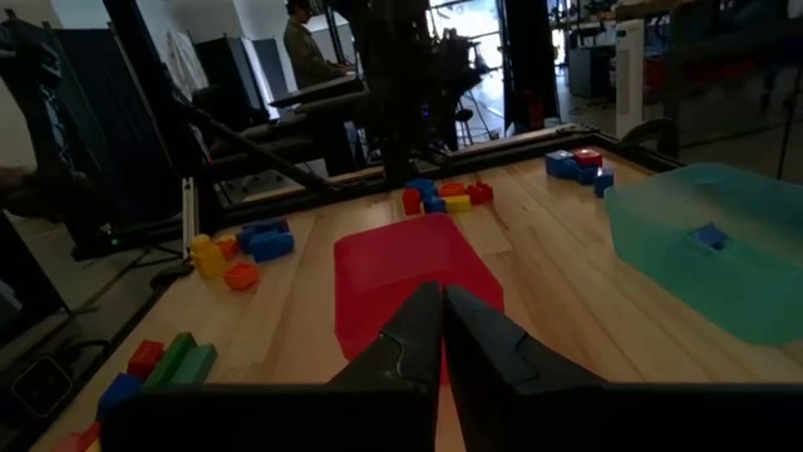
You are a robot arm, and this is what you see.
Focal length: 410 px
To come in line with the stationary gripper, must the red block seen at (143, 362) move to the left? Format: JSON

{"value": false}

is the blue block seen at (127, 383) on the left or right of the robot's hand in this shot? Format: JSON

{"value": "left"}

